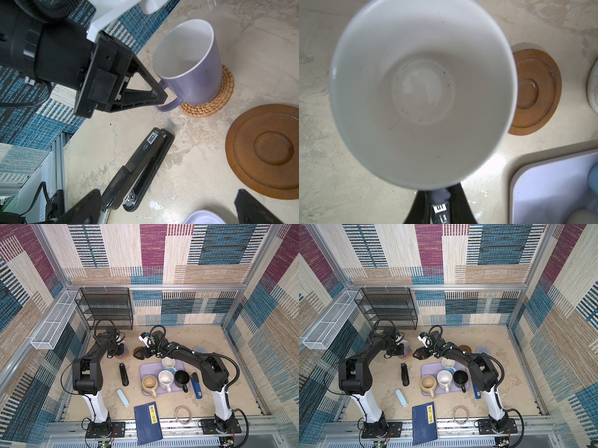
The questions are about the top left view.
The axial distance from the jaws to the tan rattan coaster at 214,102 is 6.5 in.
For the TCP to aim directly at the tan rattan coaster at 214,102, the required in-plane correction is 3.2 in to the right and 0.2 in up.
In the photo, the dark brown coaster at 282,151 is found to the right of the gripper.
